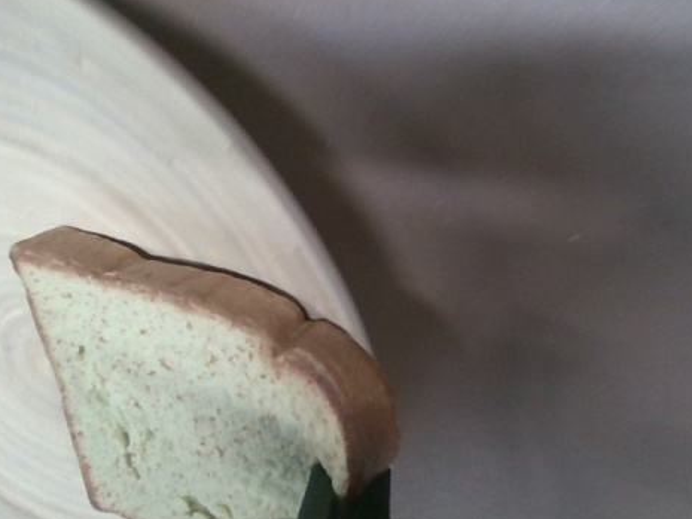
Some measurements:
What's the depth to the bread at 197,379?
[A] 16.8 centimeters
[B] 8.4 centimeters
[A]
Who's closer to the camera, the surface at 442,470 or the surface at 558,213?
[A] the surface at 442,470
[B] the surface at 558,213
[B]
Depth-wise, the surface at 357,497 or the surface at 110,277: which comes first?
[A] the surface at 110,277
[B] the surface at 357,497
[B]
